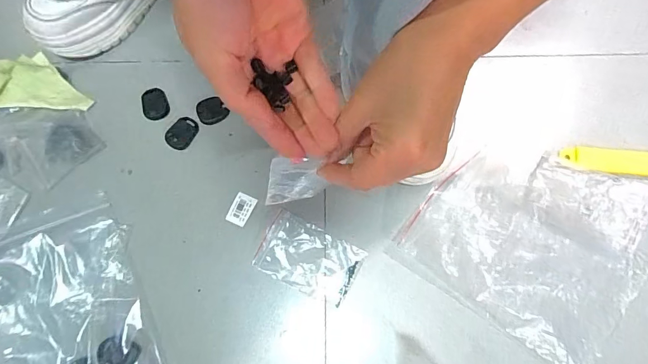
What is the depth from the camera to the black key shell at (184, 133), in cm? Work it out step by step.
Opposite edges: (193, 119), (170, 147)
Physical size across the line of sight ≈ 4.1 cm
Apparent size = √((193 − 170)² + (147 − 119)²) = 36 px
Focal length ≈ 390 px
Distance from the camera = focal length × physical size ÷ apparent size = 390 × 4.1 ÷ 36 = 44.4 cm
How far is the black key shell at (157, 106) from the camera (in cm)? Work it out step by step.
Opposite edges: (155, 87), (155, 120)
Physical size across the line of sight ≈ 3.9 cm
Apparent size = 120 − 87 = 33 px
Distance from the camera = focal length × physical size ÷ apparent size = 390 × 3.9 ÷ 33 = 46.1 cm
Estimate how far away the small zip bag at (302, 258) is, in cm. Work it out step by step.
Opposite edges: (264, 236), (352, 281)
Physical size across the line of sight ≈ 10.4 cm
Apparent size = √((352 − 264)² + (281 − 236)²) = 99 px
Distance from the camera = focal length × physical size ÷ apparent size = 390 × 10.4 ÷ 99 = 41.0 cm
